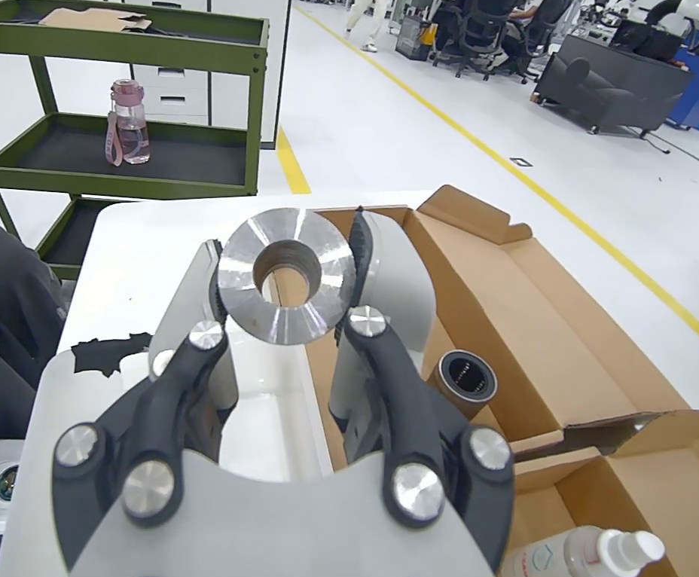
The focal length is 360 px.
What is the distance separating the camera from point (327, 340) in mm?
426

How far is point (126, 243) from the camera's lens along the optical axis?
46.9 cm

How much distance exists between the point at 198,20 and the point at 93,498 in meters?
1.095

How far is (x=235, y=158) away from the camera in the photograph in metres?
1.025

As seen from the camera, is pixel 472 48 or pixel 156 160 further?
pixel 472 48

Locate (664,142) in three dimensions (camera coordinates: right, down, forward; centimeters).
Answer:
(309.3, -140.9, 357.6)

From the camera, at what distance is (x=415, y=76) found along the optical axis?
357.4 cm

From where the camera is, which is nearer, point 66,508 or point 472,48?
point 66,508

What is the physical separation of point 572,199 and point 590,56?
74.38 inches

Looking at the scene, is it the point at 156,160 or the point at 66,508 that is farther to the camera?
the point at 156,160

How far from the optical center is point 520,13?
356.3cm

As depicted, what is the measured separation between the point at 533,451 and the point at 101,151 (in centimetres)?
118.8

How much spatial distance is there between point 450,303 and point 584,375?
16.2cm

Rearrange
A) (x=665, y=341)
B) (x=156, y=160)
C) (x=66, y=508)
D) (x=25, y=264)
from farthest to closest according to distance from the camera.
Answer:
(x=665, y=341) → (x=156, y=160) → (x=25, y=264) → (x=66, y=508)

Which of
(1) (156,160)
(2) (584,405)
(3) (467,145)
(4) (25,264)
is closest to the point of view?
(2) (584,405)

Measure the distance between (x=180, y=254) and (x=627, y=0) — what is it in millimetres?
4340

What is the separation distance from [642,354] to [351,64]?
3821 millimetres

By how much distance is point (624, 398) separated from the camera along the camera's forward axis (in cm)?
46.5

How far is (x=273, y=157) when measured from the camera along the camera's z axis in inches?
75.75

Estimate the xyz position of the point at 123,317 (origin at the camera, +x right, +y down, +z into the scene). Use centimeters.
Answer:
(-26.6, 3.6, 39.5)

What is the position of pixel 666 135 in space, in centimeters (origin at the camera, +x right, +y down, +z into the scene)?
(330.6, -157.6, 378.8)

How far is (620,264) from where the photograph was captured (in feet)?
5.907

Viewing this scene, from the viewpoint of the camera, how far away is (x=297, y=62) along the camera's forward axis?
10.616 feet
